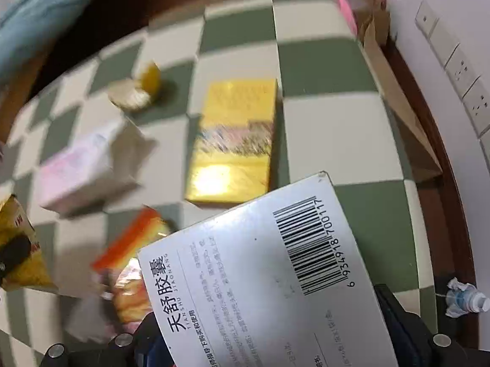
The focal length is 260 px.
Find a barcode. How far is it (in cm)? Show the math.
Location: (310, 245)
Edges: (294, 203), (326, 287)
Size in the image = √((326 - 294)² + (287 - 203)²) = 90 px
True size ≈ 2.6 cm
Distance from the camera = focal length · true size / size in the image = 260 · 2.6 / 90 = 7.5 cm
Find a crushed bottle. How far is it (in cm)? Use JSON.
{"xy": [464, 300], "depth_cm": 43.5}
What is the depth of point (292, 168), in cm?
18.2
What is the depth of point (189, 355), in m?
0.069
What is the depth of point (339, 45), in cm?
20.3
